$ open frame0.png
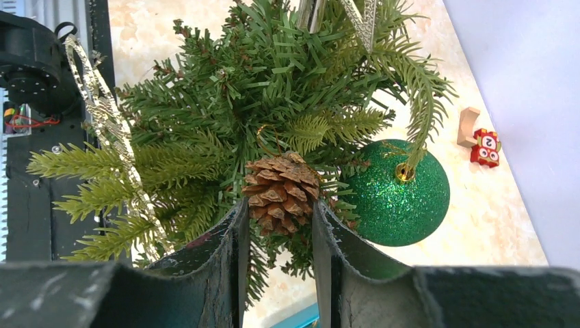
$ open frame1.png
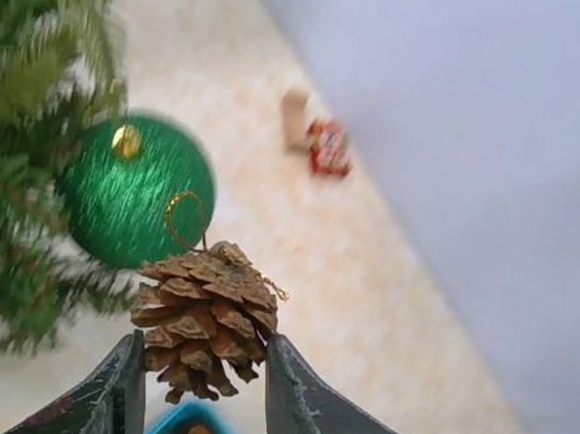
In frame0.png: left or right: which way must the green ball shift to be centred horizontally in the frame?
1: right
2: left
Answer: 2
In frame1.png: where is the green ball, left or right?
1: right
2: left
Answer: 2
